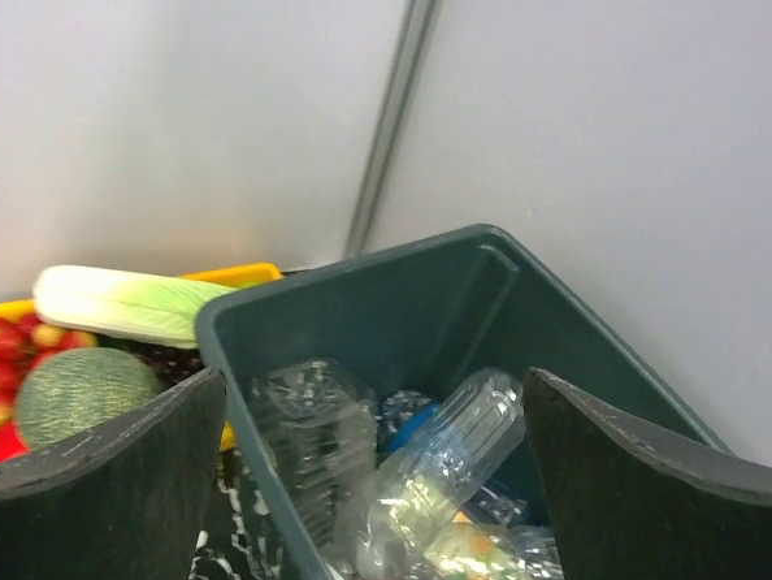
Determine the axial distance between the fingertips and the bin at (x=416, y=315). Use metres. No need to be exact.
0.21 metres
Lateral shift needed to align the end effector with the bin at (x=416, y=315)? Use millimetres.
right by 33 millimetres
